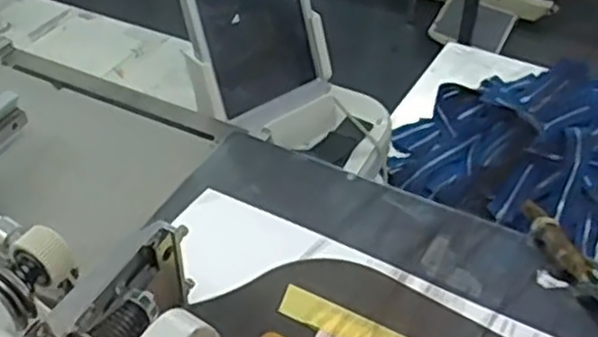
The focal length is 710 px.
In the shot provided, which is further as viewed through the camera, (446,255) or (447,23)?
(447,23)

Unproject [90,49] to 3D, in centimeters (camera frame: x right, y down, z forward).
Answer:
(-29.3, -16.7, 96.5)

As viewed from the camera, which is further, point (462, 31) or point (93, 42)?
point (462, 31)

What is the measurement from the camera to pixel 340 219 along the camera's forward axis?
56.7 centimetres

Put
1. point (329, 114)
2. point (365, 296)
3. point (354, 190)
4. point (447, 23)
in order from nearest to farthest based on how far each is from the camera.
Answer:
point (365, 296) → point (354, 190) → point (329, 114) → point (447, 23)

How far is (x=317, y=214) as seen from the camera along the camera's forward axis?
1.882 ft

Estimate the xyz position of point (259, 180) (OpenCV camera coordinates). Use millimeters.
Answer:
(-34, 9, 600)

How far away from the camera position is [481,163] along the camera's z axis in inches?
37.26

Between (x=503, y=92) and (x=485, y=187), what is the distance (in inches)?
9.03

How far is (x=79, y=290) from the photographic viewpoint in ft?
1.251

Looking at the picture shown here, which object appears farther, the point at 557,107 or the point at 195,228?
the point at 557,107

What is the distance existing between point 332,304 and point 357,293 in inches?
0.85

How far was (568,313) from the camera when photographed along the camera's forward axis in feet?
1.700

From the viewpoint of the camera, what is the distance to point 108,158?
0.630 m

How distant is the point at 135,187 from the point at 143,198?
1.3 centimetres

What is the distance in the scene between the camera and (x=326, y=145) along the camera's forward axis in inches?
32.24

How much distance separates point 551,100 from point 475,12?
4.326ft

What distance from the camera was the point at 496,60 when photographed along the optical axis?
3.839ft

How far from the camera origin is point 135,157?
2.087 ft

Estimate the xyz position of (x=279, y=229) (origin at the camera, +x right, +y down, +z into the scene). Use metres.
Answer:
(-0.017, 0.047, 0.567)

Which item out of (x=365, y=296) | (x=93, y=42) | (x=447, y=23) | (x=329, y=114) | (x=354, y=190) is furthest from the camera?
(x=447, y=23)

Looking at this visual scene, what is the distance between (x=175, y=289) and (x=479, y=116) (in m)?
0.715

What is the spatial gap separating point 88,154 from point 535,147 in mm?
581
